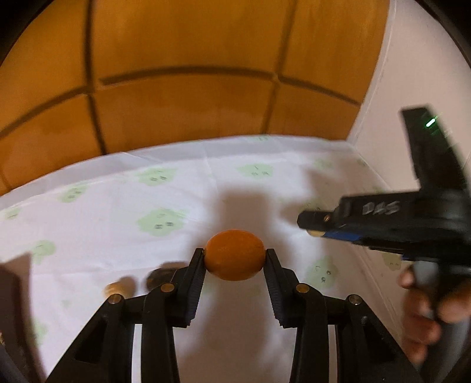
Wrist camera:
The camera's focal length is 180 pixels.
<question>How wide do my fingers need to spread to hold the orange near (234, 254), in mm? Roughly is fine. Just the number.</question>
<answer>37</answer>
<question>Let me know the depth of the orange near (234, 254). (Unit: mm) Roughly is fine. Just the number.</question>
<answer>104</answer>
<question>distance the cloth near (99, 221) and the orange near (234, 254)
(Unit: mm) Roughly is fine. Just the number.</question>
<answer>218</answer>
<question>Tell me the distance between the camera and the cloth near (99, 221). (Unit: mm) Roughly is fine. Just the number.</question>
<answer>205</answer>
